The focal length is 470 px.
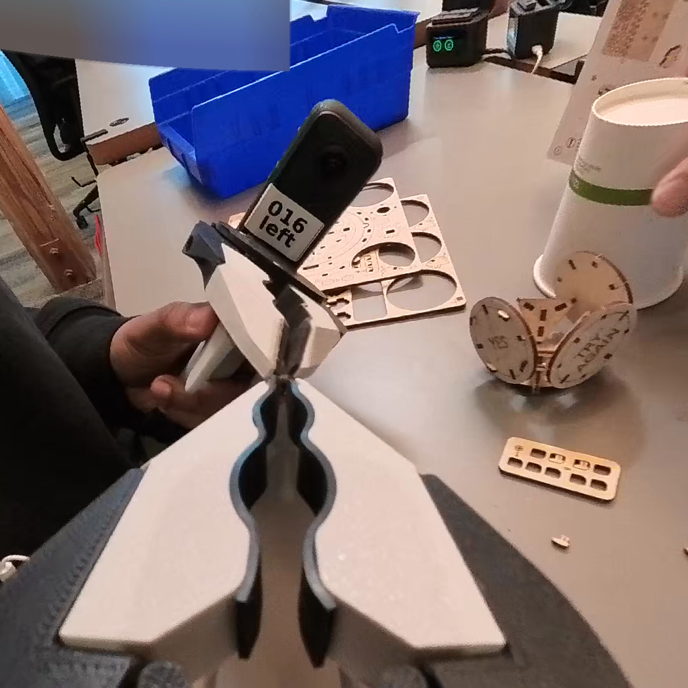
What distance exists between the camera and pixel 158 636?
55mm

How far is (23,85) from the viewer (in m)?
4.793

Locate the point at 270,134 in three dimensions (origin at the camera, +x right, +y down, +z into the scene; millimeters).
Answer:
(-91, -230, 578)

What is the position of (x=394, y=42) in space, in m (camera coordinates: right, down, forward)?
(0.047, -0.323, 0.600)

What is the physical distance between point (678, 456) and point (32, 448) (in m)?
0.332

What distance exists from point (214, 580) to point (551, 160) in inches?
21.25

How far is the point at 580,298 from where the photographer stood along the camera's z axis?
1.020ft

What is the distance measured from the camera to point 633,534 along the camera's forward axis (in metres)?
0.229

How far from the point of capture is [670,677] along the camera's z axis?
0.598 ft

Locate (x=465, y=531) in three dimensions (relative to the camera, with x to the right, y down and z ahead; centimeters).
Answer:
(2.1, 3.3, 8.0)

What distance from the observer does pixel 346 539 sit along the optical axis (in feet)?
0.249

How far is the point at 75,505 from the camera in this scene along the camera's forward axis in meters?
0.229

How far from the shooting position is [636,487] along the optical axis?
0.812 feet

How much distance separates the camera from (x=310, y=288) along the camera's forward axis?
0.860 ft
